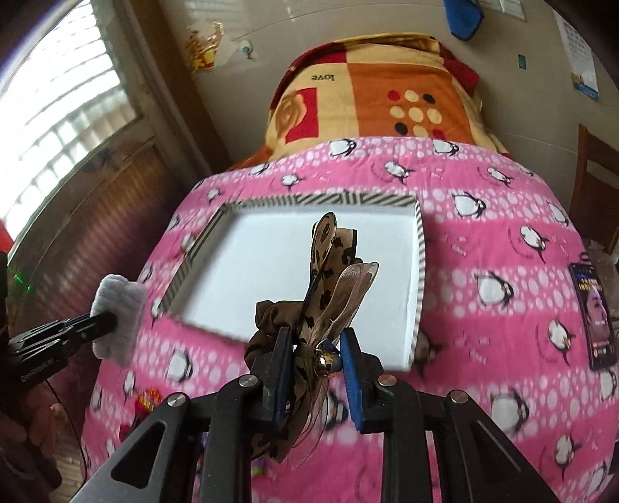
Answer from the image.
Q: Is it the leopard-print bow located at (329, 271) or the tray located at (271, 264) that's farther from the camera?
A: The tray
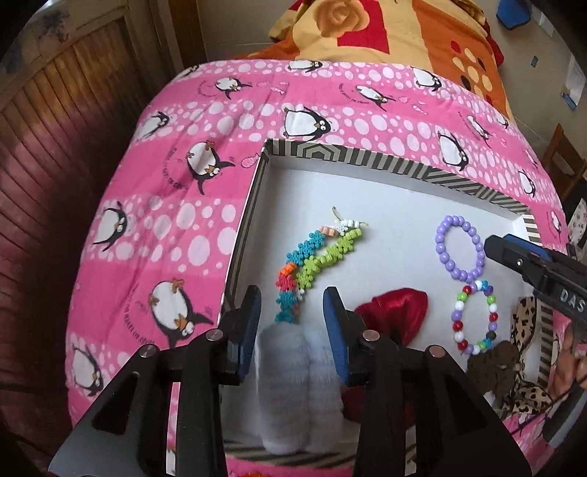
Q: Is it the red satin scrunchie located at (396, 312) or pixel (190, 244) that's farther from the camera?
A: Pixel (190, 244)
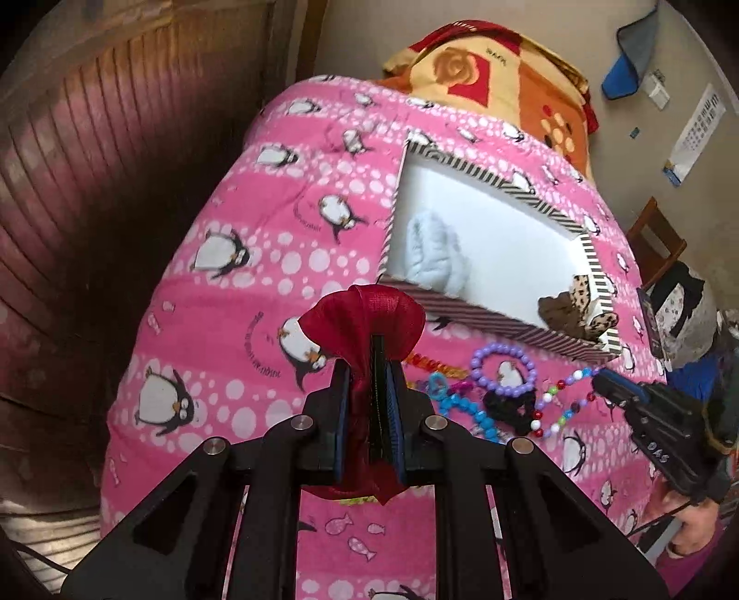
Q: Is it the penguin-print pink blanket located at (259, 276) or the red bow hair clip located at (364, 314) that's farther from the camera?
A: The penguin-print pink blanket
